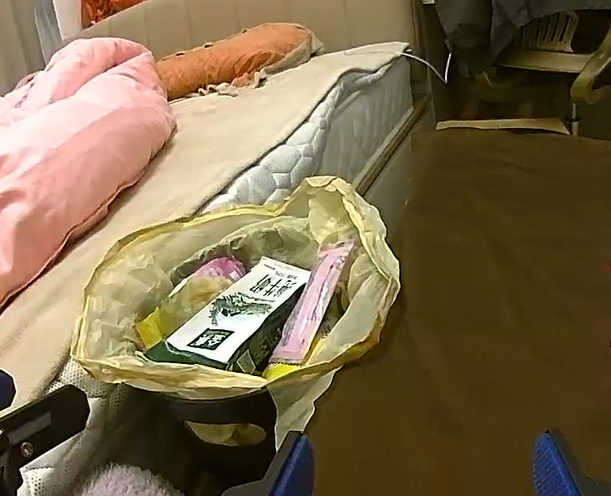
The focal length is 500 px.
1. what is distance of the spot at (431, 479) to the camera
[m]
0.194
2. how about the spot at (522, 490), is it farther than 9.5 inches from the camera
no
